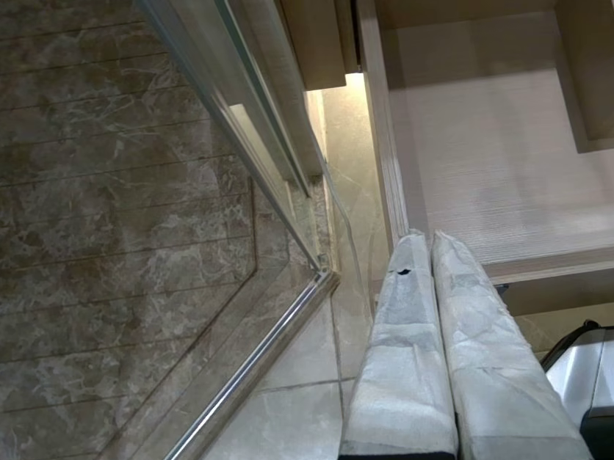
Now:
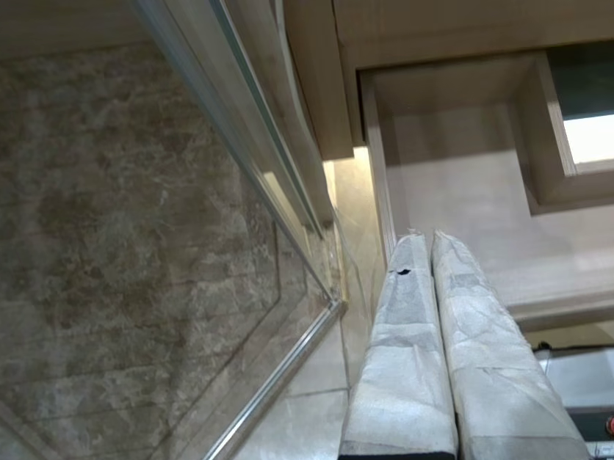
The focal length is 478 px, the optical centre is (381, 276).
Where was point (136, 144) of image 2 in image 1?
[87, 86]
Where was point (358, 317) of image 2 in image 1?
[352, 294]
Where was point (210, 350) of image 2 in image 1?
[169, 332]
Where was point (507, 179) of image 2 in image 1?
[545, 110]
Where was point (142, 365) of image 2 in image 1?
[86, 351]
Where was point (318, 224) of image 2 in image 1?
[304, 179]
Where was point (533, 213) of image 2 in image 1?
[581, 150]
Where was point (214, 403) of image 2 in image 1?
[172, 398]
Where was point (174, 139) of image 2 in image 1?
[133, 80]
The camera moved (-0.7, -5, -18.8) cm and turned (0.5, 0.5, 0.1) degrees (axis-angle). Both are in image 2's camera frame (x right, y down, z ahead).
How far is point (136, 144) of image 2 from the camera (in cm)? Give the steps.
In image 1: (87, 86)
Lens distortion: small
With the camera's turn undone = (87, 86) rotated by (-0.5, -0.5, -0.1) degrees = (82, 90)
Parallax in x = 82 - 136 = -54 px
Pixels from centre = 82 - 381 = -299 px
Depth = (focal length · move right - pixels from centre · move ahead) / parallax = (478 · (-0.7) - (-299) · (-18.8)) / (-54) = (-334.6 - 5621.2) / (-54) = -5955.8 / (-54) = 110.3 cm
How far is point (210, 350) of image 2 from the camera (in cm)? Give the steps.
In image 1: (169, 332)
Lens distortion: small
With the camera's turn undone = (169, 332) rotated by (-0.5, -0.5, -0.1) degrees = (164, 337)
Parallax in x = 164 - 210 = -46 px
Pixels from centre = 164 - 381 = -217 px
Depth = (focal length · move right - pixels from centre · move ahead) / parallax = (478 · (-0.7) - (-217) · (-18.8)) / (-46) = (-334.6 - 4079.6) / (-46) = -4414.2 / (-46) = 96.0 cm
